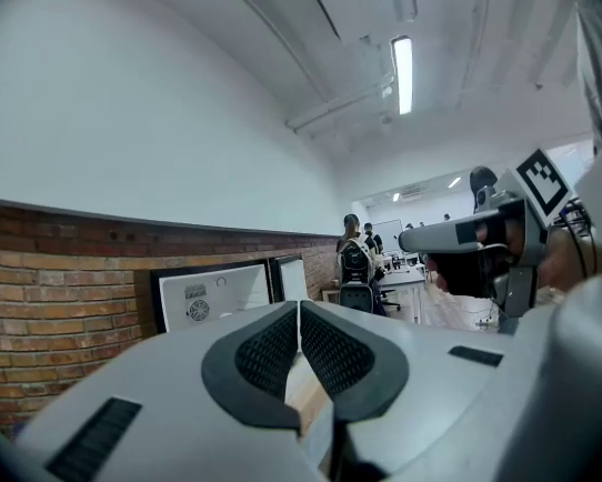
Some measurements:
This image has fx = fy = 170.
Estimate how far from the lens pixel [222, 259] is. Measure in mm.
931 mm

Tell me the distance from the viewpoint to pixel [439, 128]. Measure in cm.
209.6 cm

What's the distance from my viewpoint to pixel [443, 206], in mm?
3520 mm

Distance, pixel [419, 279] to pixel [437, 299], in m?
1.500 m

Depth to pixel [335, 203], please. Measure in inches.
111.7 in

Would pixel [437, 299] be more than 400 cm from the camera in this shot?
no

